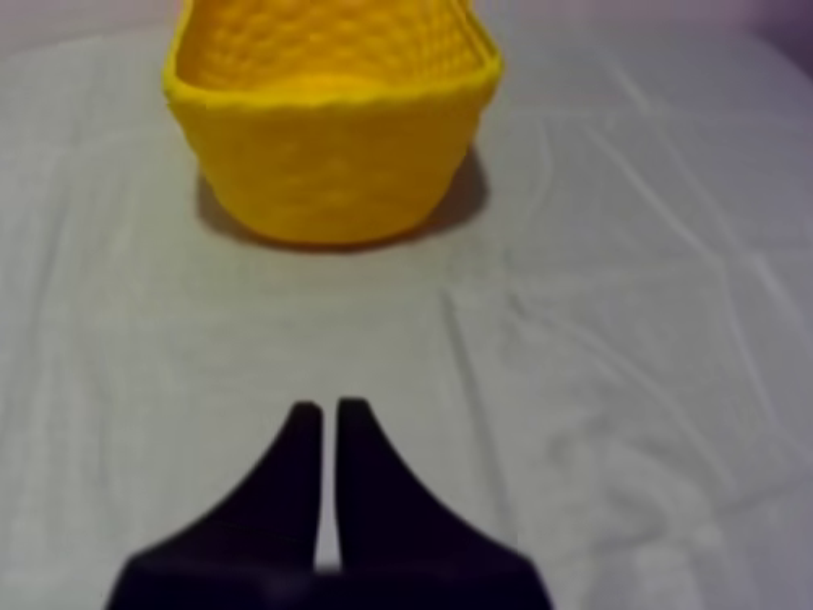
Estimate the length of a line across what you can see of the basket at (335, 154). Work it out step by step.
Real span ≈ 15.2 cm
Edge pixels: (179, 123), (477, 123)
Span in the image = 477 - 179 = 298 px
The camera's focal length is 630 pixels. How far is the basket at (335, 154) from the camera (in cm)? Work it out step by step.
Distance = focal length × real span / span in the image = 630 × 15.2 / 298 = 32.1 cm
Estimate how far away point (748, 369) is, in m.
0.307
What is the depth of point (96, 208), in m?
0.382
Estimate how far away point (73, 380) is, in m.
0.298
